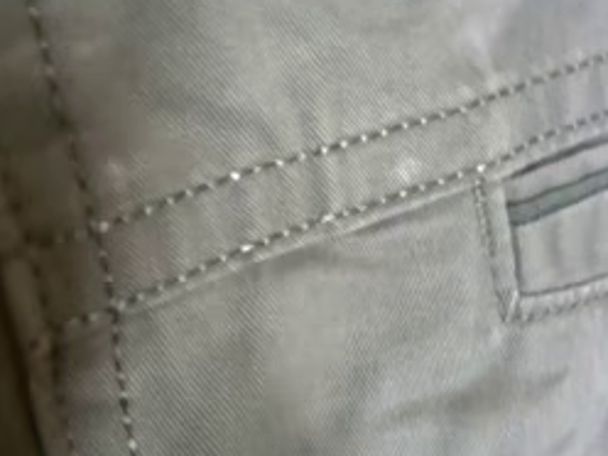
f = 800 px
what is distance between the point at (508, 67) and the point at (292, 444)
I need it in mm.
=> 59 millimeters.
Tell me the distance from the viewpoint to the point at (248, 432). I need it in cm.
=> 8.9 centimeters.
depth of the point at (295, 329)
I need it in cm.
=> 9.2 centimeters.
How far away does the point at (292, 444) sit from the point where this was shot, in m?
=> 0.093 meters.
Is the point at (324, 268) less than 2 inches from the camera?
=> No.
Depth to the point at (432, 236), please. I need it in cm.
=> 10.4 centimeters.
